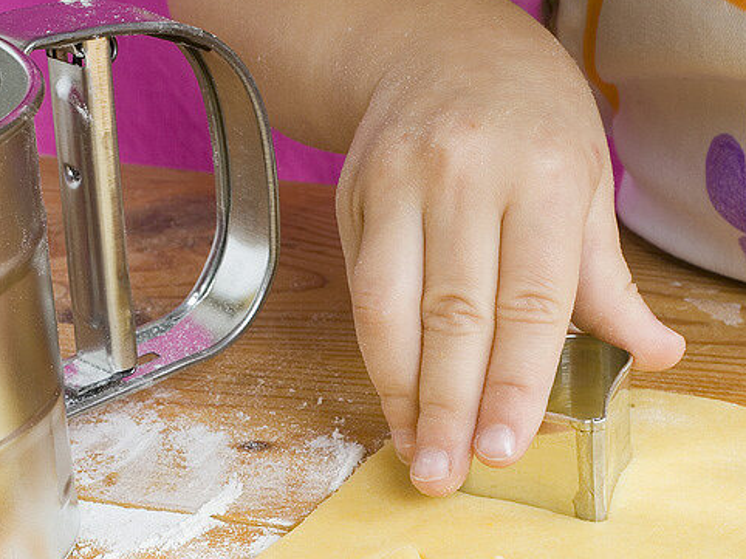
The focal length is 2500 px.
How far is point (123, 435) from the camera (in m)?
0.63
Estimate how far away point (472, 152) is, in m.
0.58
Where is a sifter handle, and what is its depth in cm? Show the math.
Location: (101, 195)
Opposite edges: (118, 5), (175, 366)
Apparent size = sqrt((175 - 118)^2 + (366 - 5)^2) = 365 px
Physical size: about 8.9 cm
Depth = focal length * physical size / apparent size = 2500 * 8.9 / 365 = 61.0 cm
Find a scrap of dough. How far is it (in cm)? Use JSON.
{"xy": [652, 548], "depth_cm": 56.7}
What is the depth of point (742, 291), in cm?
70.0
